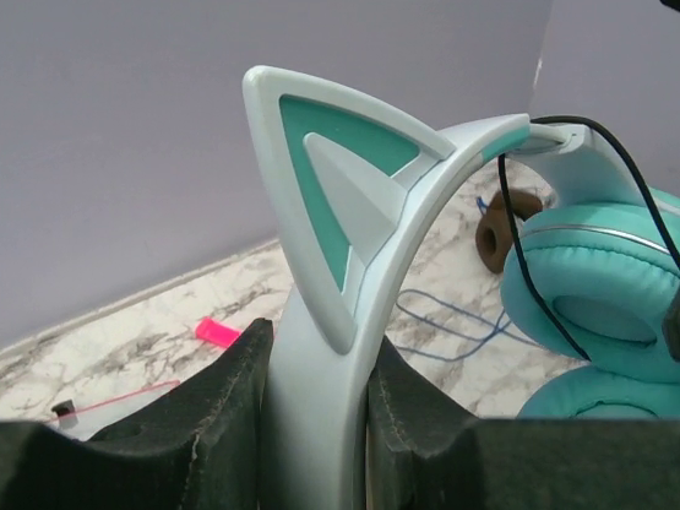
Q1. Please identify which of the cup cushions located at (600, 293) and the cat ear located at (333, 196) is nearest the camera. Answer in JSON.
A1. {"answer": "cat ear"}

Q2. How far back is pixel (180, 305) relative to pixel (226, 11), as seen by the camera? (in millimetres) No need to be exact. Answer in JSON.
A2. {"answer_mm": 144}

Q3. What's the depth of the small brown headphones located at (494, 235) in this frame? (in millimetres) No need to be exact. Answer in JSON.
A3. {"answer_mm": 702}

